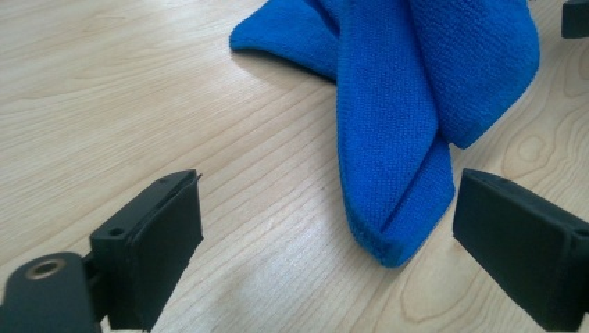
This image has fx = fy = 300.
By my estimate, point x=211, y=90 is 19.6 centimeters from the camera.
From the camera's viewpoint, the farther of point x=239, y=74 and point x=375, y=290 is point x=239, y=74.
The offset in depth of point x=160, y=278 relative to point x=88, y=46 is -14.6 centimeters.
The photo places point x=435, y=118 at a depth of 14.8 centimeters.
